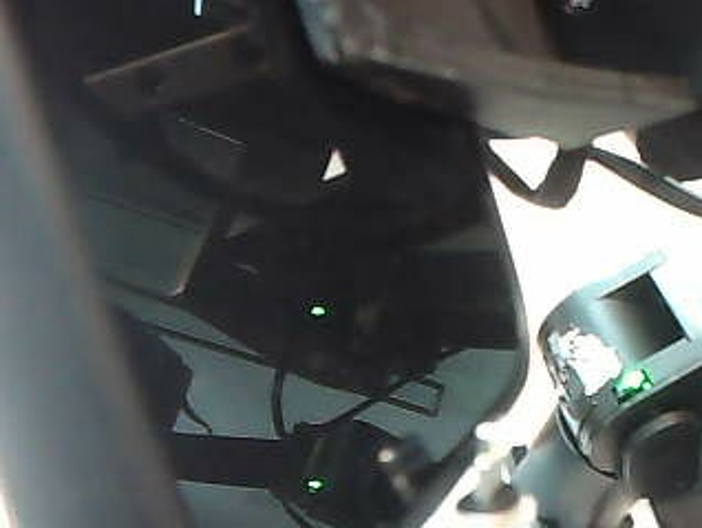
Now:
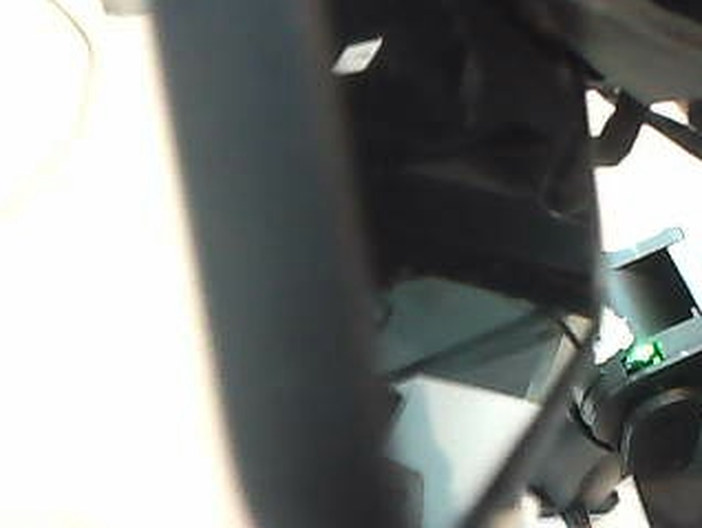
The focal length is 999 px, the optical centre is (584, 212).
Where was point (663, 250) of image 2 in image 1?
[646, 275]
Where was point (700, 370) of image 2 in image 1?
[693, 391]
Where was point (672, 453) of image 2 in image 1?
[672, 476]
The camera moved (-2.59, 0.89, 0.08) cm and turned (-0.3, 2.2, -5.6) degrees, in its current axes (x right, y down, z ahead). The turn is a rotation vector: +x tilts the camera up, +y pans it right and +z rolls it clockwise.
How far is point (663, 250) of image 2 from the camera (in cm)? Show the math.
Same point in image 1: (646, 275)
Lens distortion: small
Without the rotation = (646, 275) rotated by (0.3, -2.2, 5.6) degrees = (601, 274)
Disparity in x = 601 - 663 = -62 px
Pixels from centre = 601 - 584 = 17 px
Depth = (focal length * move right - pixels from centre * move ahead) / disparity = (999 * (-2.59) - 17 * 0.08) / (-62) = (-2587.41 - 1.36) / (-62) = -2588.77 / (-62) = 41.8 cm
